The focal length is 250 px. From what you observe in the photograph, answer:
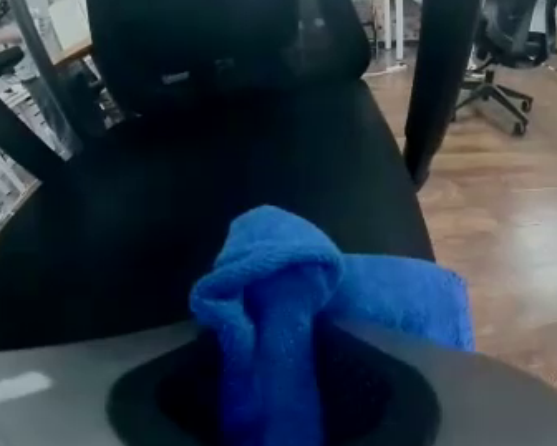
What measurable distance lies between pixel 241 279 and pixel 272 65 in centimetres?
36.0

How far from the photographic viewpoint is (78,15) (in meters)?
0.59

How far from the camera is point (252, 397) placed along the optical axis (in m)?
0.09

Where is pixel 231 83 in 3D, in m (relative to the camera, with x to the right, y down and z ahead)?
(-0.078, -0.224, 0.363)

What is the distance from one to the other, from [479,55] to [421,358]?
1791 millimetres

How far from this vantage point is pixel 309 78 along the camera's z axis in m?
0.35

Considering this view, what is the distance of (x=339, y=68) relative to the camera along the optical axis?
0.33 meters

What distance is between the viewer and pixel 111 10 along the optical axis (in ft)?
0.89

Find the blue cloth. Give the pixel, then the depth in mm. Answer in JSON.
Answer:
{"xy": [302, 307], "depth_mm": 91}

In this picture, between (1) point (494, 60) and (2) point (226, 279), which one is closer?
(2) point (226, 279)

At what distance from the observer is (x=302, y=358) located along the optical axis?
0.09 m

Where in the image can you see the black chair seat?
(213,184)

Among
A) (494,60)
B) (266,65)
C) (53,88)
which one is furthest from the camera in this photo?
(494,60)

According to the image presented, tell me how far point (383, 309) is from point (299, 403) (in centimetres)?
4.9

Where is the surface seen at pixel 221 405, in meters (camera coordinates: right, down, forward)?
(-0.022, 0.071, 0.086)

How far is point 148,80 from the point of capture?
0.37 metres

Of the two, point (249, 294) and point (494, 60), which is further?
point (494, 60)

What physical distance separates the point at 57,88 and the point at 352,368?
0.87m

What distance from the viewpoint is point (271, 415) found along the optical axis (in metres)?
0.09
